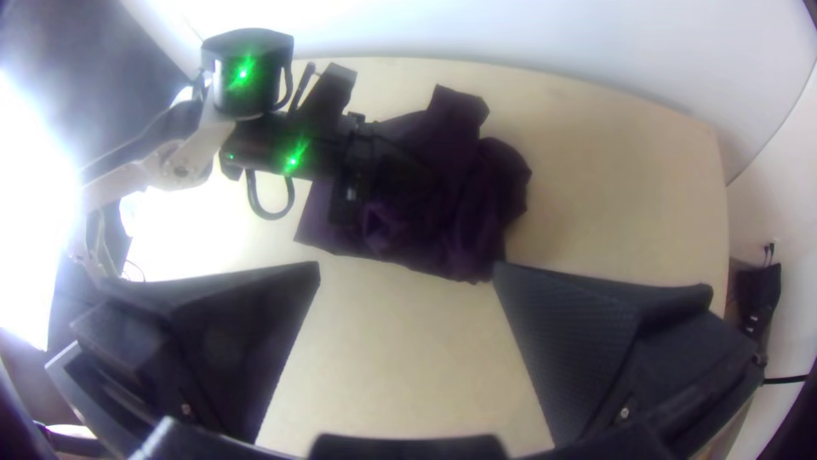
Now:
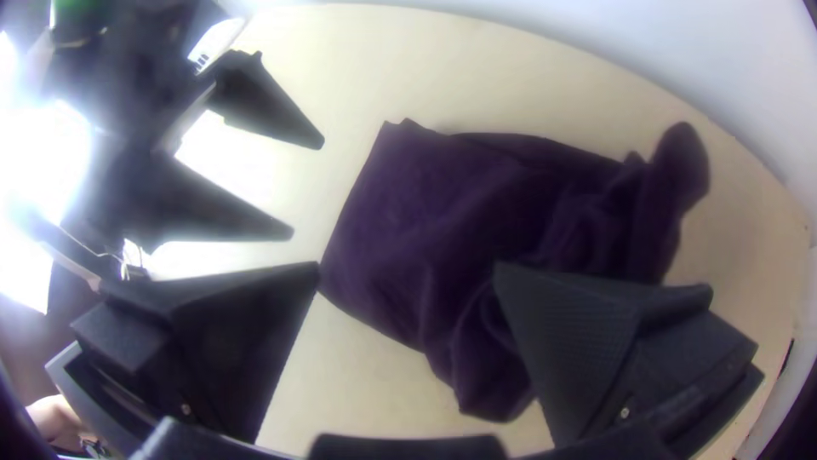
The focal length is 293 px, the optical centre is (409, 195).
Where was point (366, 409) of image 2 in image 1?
[348, 330]
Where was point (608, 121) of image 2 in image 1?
[486, 99]
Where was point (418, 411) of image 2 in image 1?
[386, 318]
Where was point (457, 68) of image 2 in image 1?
[381, 91]
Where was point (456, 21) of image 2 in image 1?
[379, 60]
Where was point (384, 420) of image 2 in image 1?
[362, 336]
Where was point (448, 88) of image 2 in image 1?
[376, 104]
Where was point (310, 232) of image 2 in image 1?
[293, 213]
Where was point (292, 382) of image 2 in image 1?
hidden
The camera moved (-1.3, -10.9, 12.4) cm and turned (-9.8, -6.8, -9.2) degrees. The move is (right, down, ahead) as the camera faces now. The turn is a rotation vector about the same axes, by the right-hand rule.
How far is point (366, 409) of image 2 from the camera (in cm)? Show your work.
Same point in image 1: (348, 330)
Lens distortion: too large to triangulate
Estimated depth: about 22.0 cm
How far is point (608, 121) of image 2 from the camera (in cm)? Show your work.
Same point in image 1: (486, 99)
Lens distortion: too large to triangulate
Estimated depth: about 23.4 cm
